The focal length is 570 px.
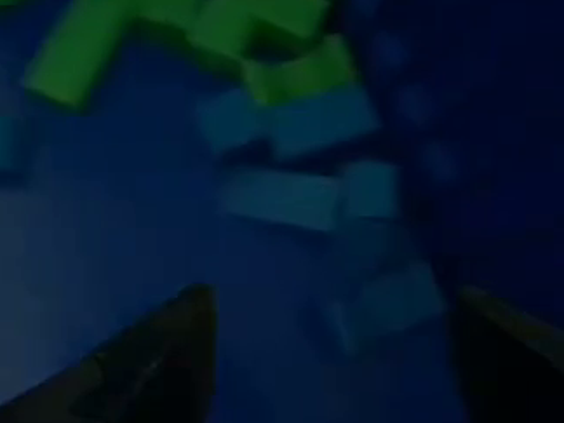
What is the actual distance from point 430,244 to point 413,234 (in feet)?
0.036

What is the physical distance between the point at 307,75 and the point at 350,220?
8.1cm

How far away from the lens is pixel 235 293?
0.292 meters

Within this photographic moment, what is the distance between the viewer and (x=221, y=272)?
294mm

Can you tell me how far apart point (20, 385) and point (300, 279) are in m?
0.145

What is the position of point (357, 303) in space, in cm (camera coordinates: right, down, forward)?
(3.9, 4.8, 29.4)

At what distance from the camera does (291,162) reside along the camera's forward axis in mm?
296

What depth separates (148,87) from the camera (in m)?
0.309

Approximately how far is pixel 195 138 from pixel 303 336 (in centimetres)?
12.1

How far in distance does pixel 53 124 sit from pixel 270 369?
0.558 ft

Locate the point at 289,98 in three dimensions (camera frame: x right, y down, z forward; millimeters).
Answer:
(4, -60, 299)

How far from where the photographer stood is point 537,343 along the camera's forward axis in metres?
0.078

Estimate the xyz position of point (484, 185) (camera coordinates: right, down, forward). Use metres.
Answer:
(0.087, -0.011, 0.244)

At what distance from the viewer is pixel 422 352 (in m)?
0.304

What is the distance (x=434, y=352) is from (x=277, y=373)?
87 millimetres

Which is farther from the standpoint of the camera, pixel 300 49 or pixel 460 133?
pixel 300 49

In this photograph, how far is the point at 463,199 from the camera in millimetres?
259

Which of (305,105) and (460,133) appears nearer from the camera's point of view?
(460,133)

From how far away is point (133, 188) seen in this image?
0.967ft

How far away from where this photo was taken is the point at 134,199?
0.293m
